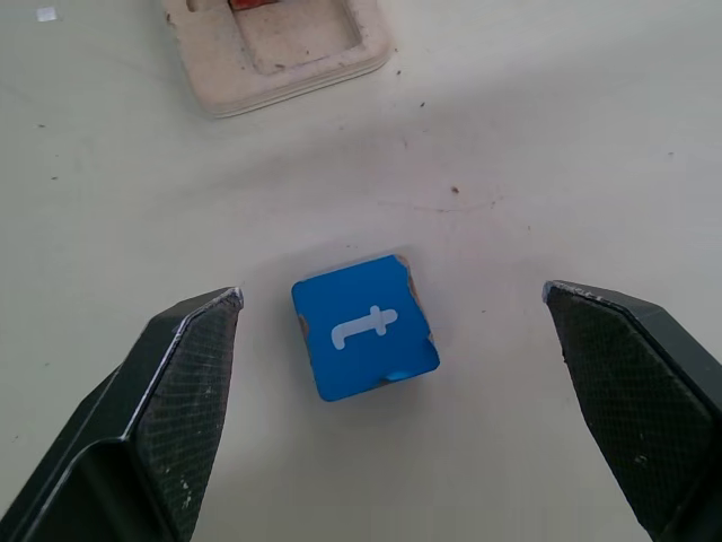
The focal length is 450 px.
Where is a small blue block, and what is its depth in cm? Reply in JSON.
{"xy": [367, 333], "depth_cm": 10.7}
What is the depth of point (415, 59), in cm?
13.6
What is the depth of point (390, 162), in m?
0.129
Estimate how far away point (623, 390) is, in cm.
7.4
